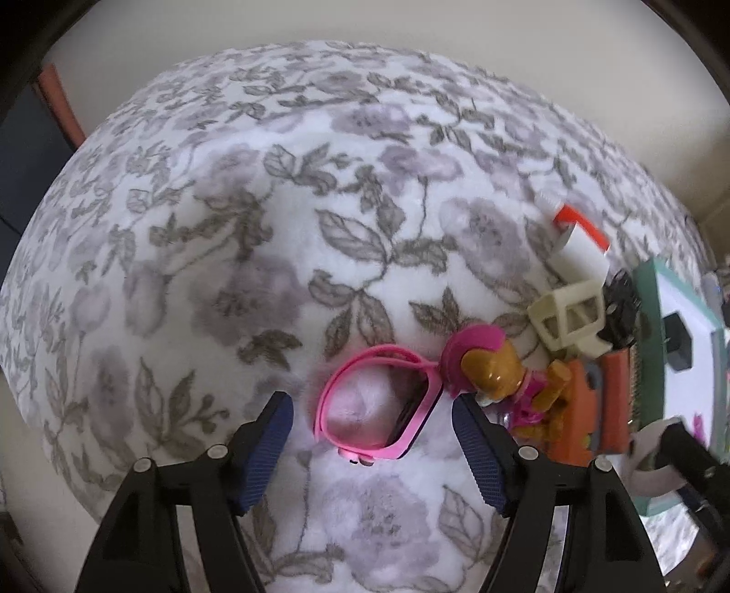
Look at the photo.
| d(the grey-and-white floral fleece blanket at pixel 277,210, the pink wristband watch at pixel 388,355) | 5 inches. |
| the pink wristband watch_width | 2 inches. |
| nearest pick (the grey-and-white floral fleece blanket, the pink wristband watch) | The pink wristband watch. |
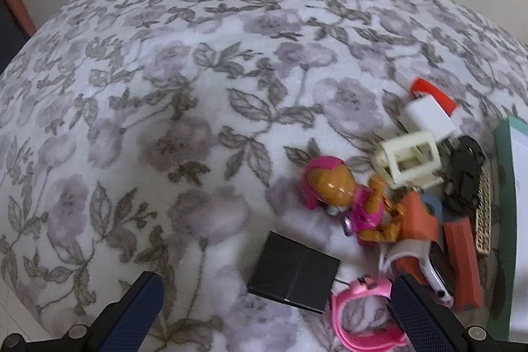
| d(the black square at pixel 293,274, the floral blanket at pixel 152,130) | 7 inches. |
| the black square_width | 2 inches. |
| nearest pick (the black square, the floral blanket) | The black square. |
